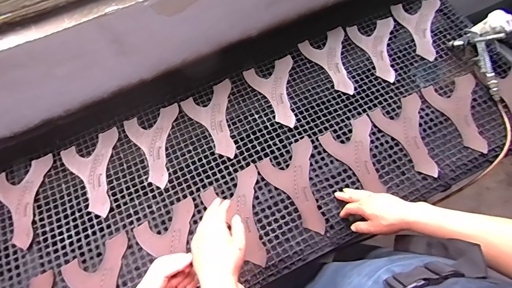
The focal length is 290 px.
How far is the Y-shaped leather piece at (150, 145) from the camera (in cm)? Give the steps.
Opposite edges: (162, 108), (162, 188)
True span ~ 21.2 cm
Span in pixels = 188 - 108 = 80 px
Depth = focal length * true span / span in pixels = 290 * 21.2 / 80 = 76.8 cm
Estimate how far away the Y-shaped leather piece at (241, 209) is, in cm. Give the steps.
Opposite edges: (211, 187), (254, 263)
True span ~ 20.9 cm
Span in pixels = sqrt((254 - 211)**2 + (263 - 187)**2) = 87 px
Depth = focal length * true span / span in pixels = 290 * 20.9 / 87 = 69.7 cm
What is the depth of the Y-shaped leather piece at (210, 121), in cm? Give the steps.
Opposite edges: (226, 79), (226, 156)
True span ~ 21.1 cm
Span in pixels = 156 - 79 = 77 px
Depth = focal length * true span / span in pixels = 290 * 21.1 / 77 = 79.5 cm
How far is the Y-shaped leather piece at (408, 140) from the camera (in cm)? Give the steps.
Opposite edges: (402, 98), (435, 177)
True span ~ 22.2 cm
Span in pixels = sqrt((435 - 402)**2 + (177 - 98)**2) = 86 px
Depth = focal length * true span / span in pixels = 290 * 22.2 / 86 = 74.9 cm
